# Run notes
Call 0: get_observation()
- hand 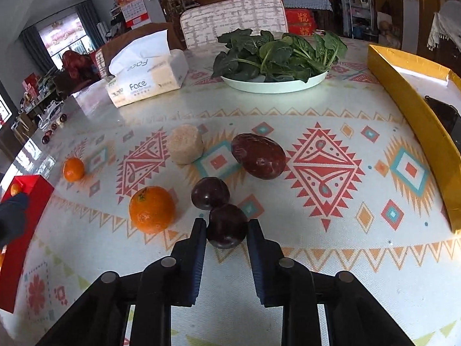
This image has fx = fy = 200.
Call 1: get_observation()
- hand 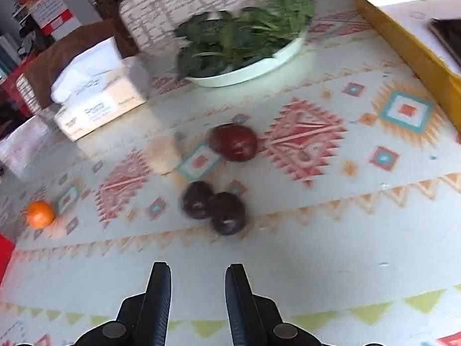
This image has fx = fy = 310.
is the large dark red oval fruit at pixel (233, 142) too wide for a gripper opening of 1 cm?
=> Yes.
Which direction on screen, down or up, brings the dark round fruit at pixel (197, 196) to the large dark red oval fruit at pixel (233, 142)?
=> Up.
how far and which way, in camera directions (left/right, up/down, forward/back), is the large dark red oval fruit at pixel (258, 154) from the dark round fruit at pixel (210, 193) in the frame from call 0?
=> 3.4 cm to the right, then 2.7 cm up, then 0.8 cm forward.
